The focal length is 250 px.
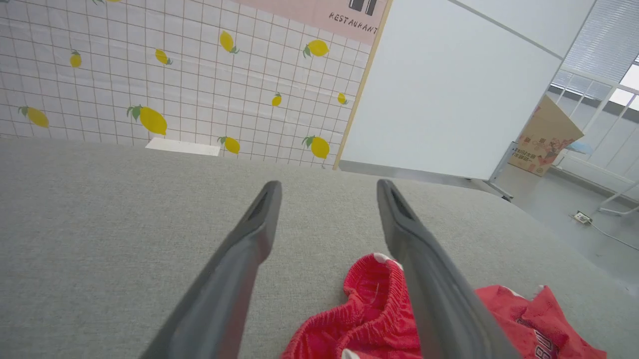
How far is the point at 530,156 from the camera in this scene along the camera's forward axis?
243.7 centimetres

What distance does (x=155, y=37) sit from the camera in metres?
0.676

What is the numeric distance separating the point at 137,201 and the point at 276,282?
0.588ft

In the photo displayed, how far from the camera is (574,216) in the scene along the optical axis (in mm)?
1689

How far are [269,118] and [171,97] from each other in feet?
1.043

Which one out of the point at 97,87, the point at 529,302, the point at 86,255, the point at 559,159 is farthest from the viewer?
the point at 559,159

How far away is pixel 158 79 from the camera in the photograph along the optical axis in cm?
73.2

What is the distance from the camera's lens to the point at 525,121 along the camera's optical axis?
1.354 m

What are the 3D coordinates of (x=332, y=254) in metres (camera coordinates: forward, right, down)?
(0.267, 0.015, 0.094)

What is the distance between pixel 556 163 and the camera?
2779 millimetres

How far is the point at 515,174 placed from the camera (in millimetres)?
2275

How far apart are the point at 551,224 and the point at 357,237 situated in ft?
6.163

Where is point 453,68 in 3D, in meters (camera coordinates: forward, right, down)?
(1.099, 0.617, -0.467)

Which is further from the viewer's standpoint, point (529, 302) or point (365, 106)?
point (365, 106)

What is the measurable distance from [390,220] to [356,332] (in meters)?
0.132

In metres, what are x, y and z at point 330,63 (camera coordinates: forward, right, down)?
(0.822, 0.041, -0.363)

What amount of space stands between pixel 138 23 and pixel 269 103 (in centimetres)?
42.0

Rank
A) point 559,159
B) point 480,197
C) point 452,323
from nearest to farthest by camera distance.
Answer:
point 452,323 < point 480,197 < point 559,159

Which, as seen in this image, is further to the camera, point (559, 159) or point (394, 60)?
point (559, 159)

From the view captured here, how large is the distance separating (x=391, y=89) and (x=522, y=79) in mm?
751

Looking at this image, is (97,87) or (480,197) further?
(97,87)

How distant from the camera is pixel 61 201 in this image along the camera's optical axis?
0.237 metres

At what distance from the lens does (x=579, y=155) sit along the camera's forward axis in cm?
263.9
